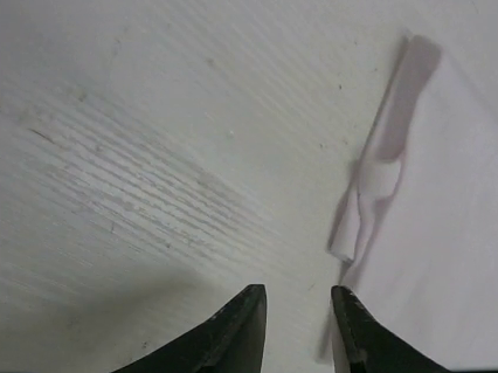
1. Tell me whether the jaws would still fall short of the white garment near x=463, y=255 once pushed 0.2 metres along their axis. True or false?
false
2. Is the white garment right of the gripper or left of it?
right
